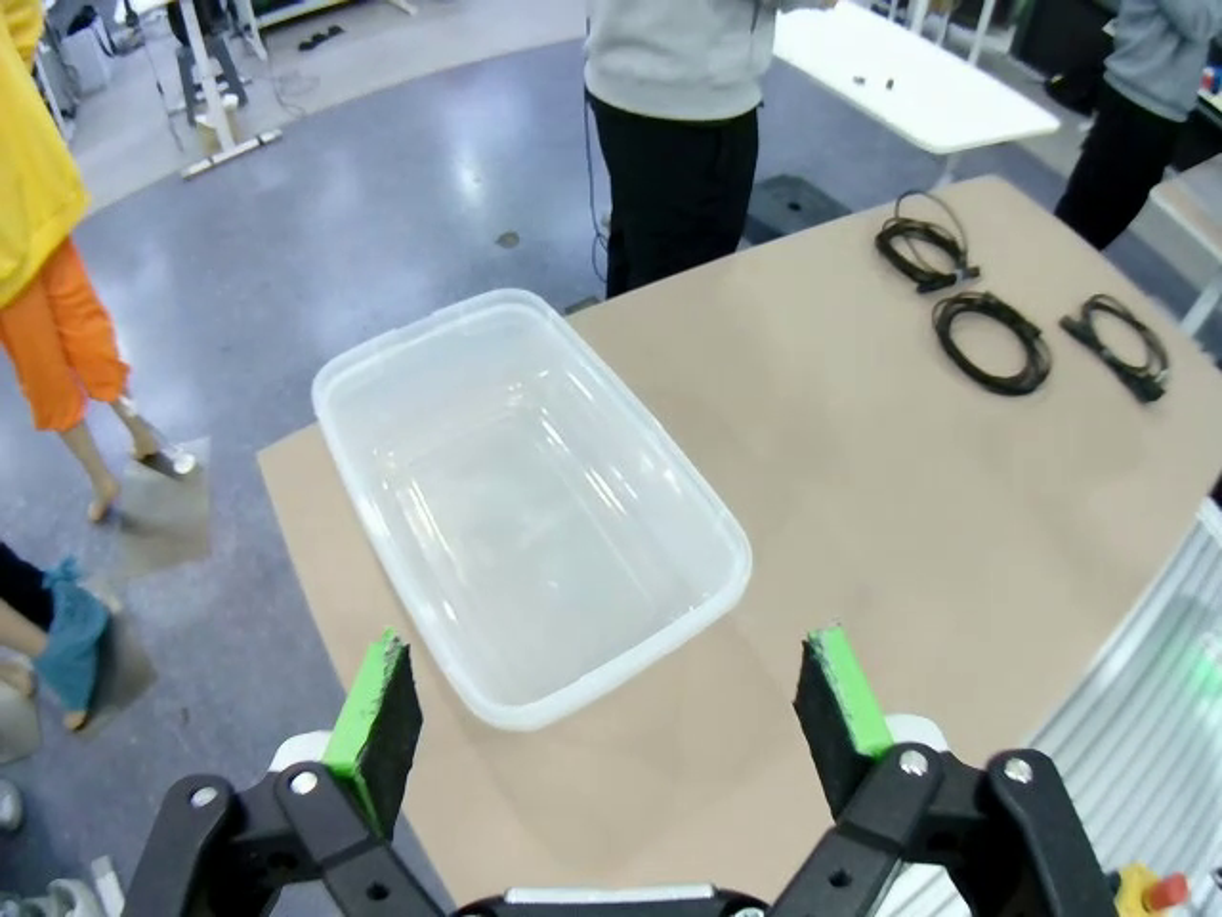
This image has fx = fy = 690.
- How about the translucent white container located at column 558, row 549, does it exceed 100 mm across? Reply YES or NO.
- YES
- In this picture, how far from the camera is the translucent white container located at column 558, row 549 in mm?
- About 563 mm
